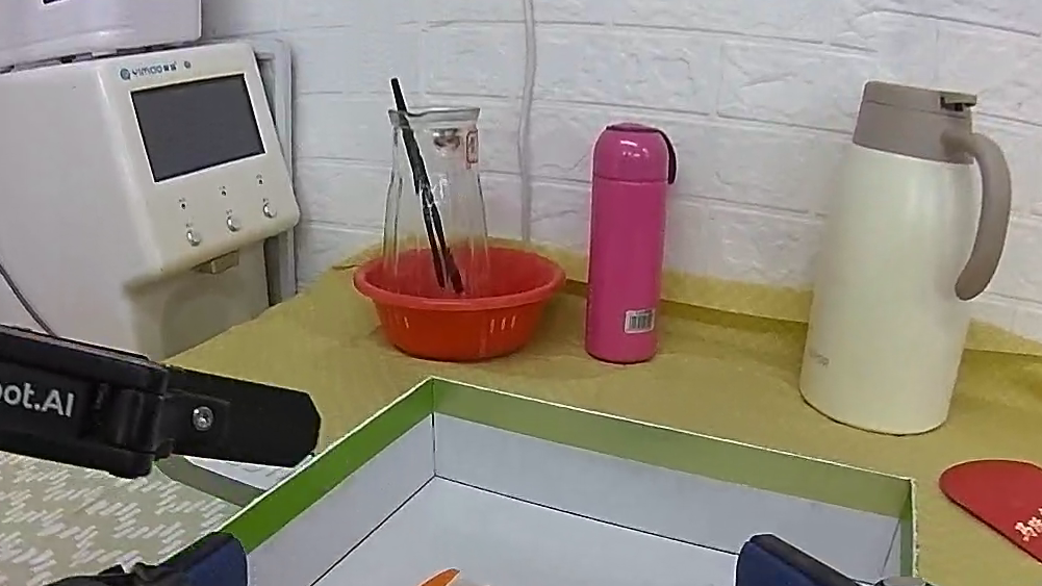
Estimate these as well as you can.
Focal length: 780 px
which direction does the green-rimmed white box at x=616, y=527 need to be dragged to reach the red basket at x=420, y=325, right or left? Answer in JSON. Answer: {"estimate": "left"}
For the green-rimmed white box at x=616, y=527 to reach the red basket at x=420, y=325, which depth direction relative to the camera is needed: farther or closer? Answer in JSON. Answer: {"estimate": "farther"}
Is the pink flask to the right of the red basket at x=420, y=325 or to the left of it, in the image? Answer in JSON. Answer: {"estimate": "right"}
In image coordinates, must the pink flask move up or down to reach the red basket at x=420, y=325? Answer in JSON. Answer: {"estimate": "down"}
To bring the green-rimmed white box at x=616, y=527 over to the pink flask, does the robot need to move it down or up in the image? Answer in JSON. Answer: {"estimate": "up"}
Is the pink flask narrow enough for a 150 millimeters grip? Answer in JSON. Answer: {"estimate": true}
